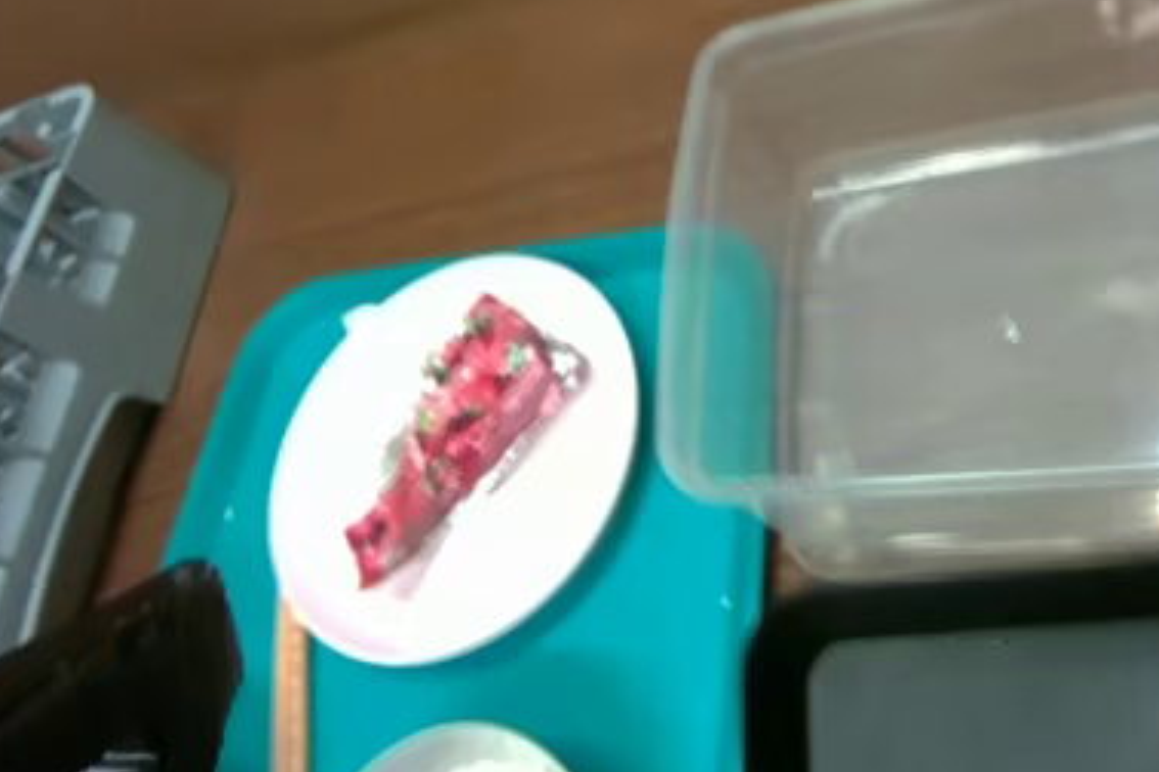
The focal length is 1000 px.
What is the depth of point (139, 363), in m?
0.546
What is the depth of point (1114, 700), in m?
0.310
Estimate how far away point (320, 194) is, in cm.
60.4
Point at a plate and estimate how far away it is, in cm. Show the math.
Pixel: (501, 562)
Opposite edges: (356, 656), (552, 264)
Span in the image = √((552 − 356)² + (656 − 264)²) = 438 px
Actual span ≈ 18.7 cm
Depth = focal length × actual span / span in the image = 1000 × 18.7 / 438 = 42.7 cm
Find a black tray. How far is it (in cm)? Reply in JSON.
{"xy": [991, 696], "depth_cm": 32.4}
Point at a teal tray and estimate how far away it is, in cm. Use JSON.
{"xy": [608, 681], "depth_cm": 37.7}
